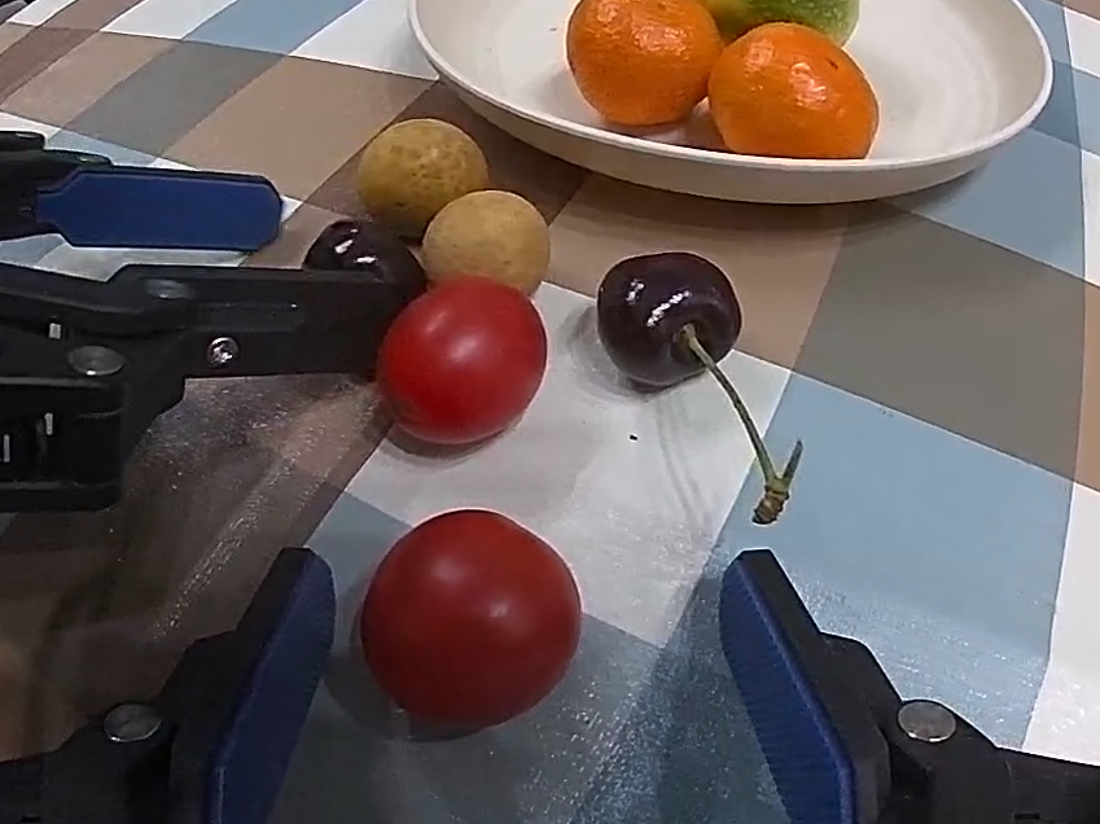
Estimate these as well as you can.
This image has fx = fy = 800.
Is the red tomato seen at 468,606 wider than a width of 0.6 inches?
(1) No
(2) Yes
(2)
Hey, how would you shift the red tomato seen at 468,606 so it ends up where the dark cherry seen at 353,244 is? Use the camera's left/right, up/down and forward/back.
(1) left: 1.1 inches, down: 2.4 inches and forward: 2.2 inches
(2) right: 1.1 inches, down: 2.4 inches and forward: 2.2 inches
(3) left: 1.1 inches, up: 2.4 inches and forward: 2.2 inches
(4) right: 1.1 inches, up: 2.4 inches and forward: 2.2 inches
(3)
